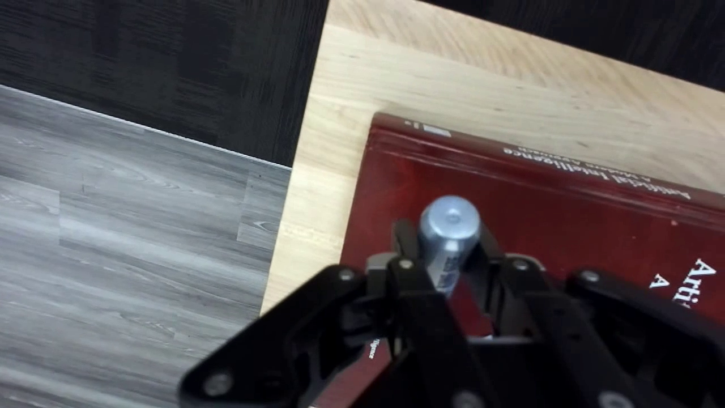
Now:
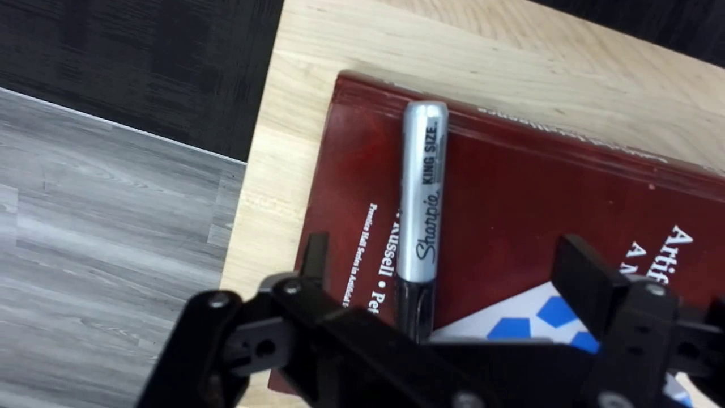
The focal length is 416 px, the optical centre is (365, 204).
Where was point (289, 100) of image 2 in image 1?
[324, 139]
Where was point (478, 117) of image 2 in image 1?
[504, 160]
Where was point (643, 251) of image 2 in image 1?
[666, 283]
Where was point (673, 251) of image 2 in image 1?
[696, 283]
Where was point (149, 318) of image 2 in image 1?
[183, 312]
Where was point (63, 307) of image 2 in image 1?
[103, 302]
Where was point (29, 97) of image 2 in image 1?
[66, 104]
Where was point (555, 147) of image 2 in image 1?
[578, 186]
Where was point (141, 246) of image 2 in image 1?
[174, 244]
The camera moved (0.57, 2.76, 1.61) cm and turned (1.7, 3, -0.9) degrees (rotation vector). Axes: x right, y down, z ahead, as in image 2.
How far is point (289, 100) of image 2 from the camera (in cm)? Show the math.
Match in image 1: (324, 139)
Lens distortion: small
Without the rotation = (324, 139) rotated by (-1.7, -3, 0.9) degrees = (303, 150)
Parallax in y = 150 − 100 = 50 px
Pixels from centre = 150 − 204 = -54 px
Depth = (focal length × move down − pixels from centre × move ahead) ÷ parallax = (416 × 2.76 − (-54) × 1.61) ÷ 50 = (1148.16 − (-86.94)) ÷ 50 = 1235.1 ÷ 50 = 24.7 cm
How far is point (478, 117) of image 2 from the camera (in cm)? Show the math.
Match in image 1: (504, 160)
Lens distortion: small
Without the rotation = (504, 160) rotated by (-1.7, -3, 0.9) degrees = (480, 175)
Parallax in y = 175 − 117 = 58 px
Pixels from centre = 175 − 204 = -29 px
Depth = (focal length × move down − pixels from centre × move ahead) ÷ parallax = (416 × 2.76 − (-29) × 1.61) ÷ 58 = (1148.16 − (-46.69)) ÷ 58 = 1194.85 ÷ 58 = 20.6 cm
